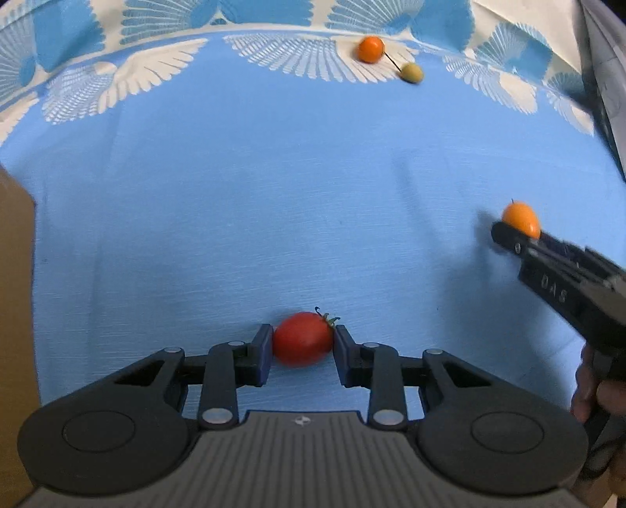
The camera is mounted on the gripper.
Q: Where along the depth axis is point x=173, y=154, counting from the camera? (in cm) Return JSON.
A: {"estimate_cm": 21.1}
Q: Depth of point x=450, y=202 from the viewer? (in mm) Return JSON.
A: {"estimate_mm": 219}
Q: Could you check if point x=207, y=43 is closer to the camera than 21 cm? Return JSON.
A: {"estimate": false}
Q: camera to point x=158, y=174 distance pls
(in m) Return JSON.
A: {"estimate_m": 0.203}
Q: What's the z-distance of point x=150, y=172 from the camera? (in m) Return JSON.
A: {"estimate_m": 0.203}
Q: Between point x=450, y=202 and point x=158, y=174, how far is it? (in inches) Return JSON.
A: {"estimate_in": 9.4}
